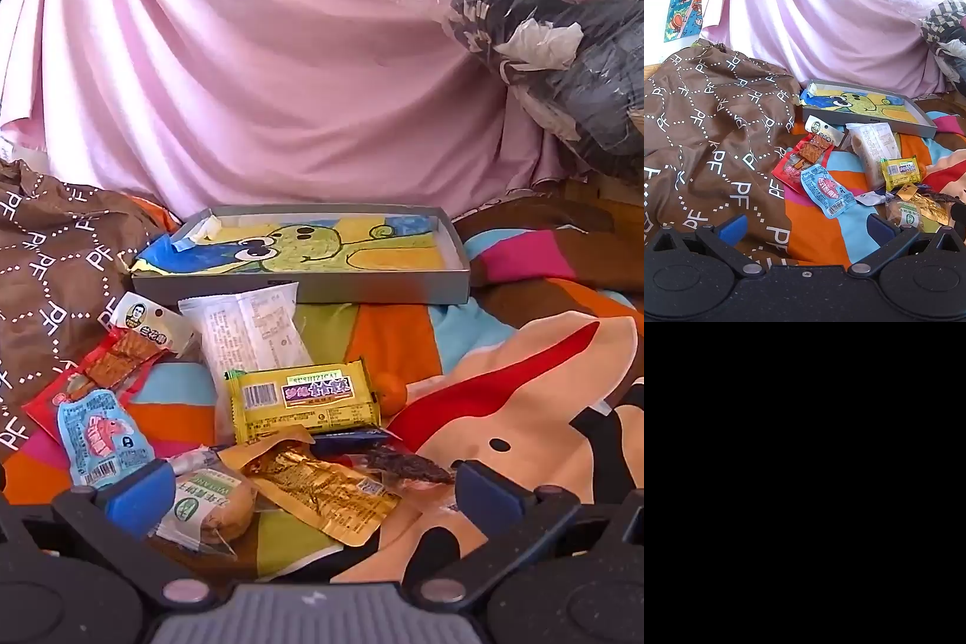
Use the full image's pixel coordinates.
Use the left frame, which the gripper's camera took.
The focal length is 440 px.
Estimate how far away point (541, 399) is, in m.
0.262
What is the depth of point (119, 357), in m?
0.366
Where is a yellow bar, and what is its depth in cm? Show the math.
Position in the image: (305, 400)
Edge pixels: (231, 409), (371, 391)
Apparent size = sqrt((371 - 231)^2 + (409 - 391)^2) = 141 px
Actual size: about 10.5 cm
Depth = focal length * actual size / apparent size = 440 * 10.5 / 141 = 32.8 cm
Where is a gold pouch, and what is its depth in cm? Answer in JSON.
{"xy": [329, 492], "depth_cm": 24.4}
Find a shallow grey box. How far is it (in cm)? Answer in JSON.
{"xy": [312, 291], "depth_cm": 40.9}
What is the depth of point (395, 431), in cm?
32.0
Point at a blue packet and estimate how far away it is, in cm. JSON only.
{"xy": [103, 436], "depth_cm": 29.4}
